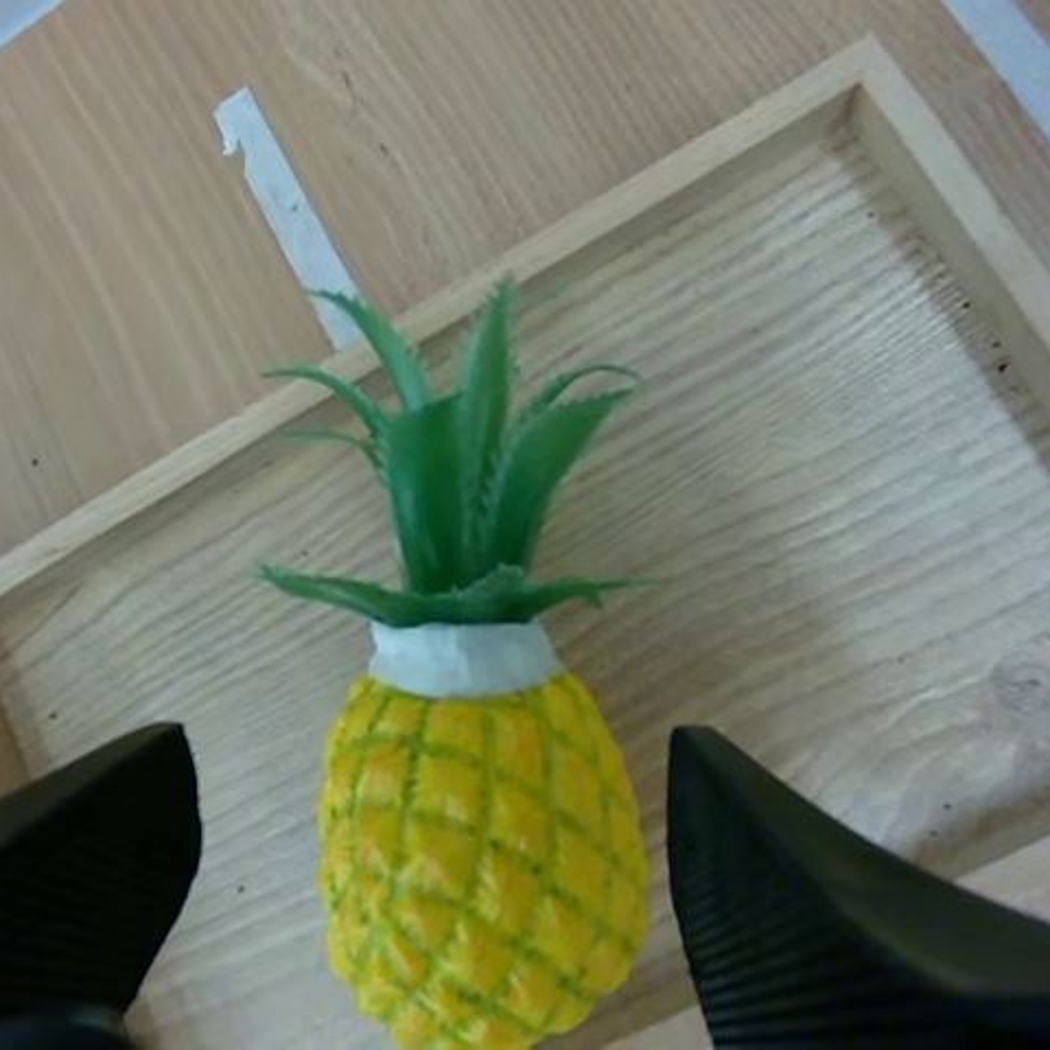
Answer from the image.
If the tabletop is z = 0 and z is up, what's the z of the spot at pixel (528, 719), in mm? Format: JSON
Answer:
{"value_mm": 55}
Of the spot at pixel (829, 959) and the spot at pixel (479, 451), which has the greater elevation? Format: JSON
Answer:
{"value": "spot at pixel (829, 959)"}
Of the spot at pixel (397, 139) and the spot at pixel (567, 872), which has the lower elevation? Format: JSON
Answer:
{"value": "spot at pixel (397, 139)"}
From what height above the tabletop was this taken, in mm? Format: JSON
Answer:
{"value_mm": 195}
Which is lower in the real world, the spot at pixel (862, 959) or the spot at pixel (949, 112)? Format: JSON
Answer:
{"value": "spot at pixel (949, 112)"}
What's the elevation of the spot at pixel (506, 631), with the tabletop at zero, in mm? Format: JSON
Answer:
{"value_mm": 53}
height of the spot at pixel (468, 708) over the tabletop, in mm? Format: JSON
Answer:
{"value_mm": 59}
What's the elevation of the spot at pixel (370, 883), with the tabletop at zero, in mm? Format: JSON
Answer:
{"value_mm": 64}
